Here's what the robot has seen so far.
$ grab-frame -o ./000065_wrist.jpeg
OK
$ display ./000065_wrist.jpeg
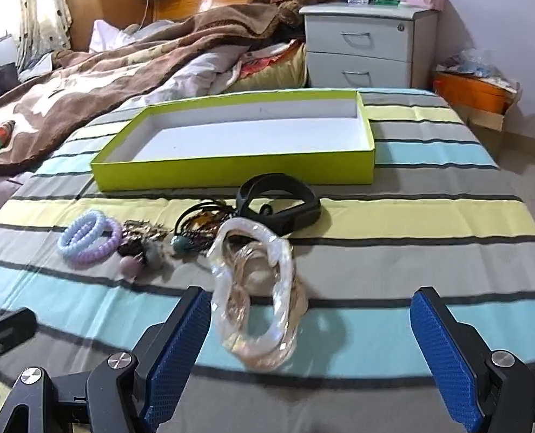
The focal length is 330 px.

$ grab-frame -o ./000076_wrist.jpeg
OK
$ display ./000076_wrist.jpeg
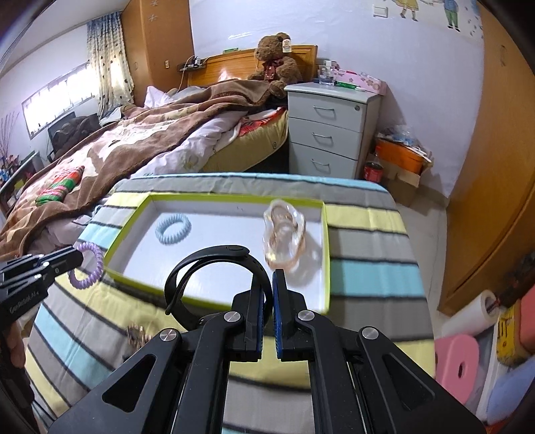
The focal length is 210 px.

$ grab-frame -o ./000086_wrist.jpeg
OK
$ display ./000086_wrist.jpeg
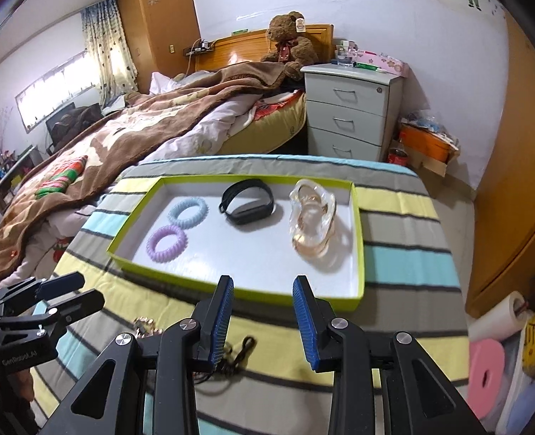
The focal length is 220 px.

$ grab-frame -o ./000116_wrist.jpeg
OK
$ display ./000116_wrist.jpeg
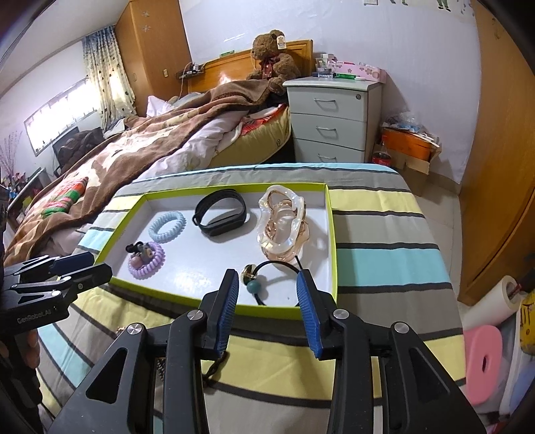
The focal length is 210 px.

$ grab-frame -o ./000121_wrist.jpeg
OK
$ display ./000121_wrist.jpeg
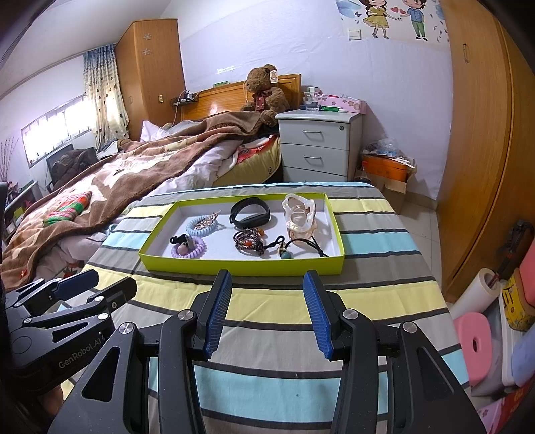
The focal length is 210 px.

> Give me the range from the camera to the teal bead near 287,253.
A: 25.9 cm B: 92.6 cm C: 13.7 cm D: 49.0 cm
A
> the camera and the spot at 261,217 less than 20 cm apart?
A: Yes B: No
B
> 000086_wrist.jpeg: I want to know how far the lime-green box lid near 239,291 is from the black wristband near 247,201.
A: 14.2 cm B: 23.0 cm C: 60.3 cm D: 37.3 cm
A
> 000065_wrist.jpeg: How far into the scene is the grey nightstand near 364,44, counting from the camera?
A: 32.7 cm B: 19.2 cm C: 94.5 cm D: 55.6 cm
C
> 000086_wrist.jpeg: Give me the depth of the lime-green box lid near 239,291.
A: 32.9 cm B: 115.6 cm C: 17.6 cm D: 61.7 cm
C
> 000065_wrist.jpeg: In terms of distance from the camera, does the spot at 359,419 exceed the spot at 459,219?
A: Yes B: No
B
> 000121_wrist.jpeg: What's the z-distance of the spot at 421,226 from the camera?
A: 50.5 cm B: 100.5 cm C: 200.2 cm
B
